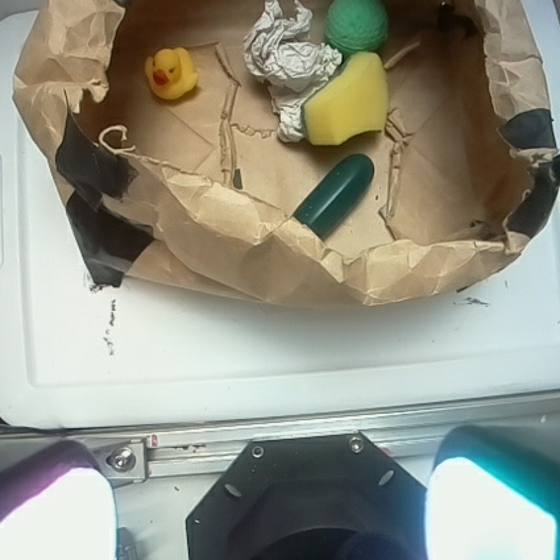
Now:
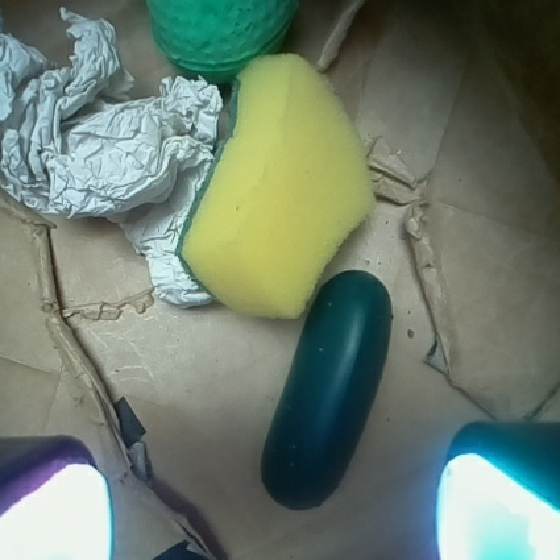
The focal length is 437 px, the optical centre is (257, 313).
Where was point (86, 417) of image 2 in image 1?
[221, 167]
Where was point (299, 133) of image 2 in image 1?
[366, 81]
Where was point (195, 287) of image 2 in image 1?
[299, 127]
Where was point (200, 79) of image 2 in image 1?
[336, 50]
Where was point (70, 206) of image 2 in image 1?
[271, 70]
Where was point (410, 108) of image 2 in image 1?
[416, 103]
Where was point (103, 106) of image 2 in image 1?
[296, 41]
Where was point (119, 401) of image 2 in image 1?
[237, 169]
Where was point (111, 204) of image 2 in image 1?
[286, 77]
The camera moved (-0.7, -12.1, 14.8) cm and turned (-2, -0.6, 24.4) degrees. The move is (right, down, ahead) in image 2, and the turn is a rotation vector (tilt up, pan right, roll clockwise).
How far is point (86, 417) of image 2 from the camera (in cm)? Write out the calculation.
Same point in image 1: (221, 167)
Lens distortion: small
Corrected for the turn = (221, 167) rotated by (2, 0.6, -24.4) degrees = (164, 178)
Parallax in y = 178 − 417 = -239 px
Pixels from centre = 178 − 313 = -135 px
Depth = (focal length × move down − pixels from centre × move ahead) / parallax = (437 × (-12.1) − (-135) × 14.8) / (-239) = (-5287.7 − (-1998)) / (-239) = -3289.7 / (-239) = 13.8 cm
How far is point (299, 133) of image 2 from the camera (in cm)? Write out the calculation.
Same point in image 1: (366, 81)
Lens distortion: too large to triangulate
Depth by eye ≈ 9.9 cm
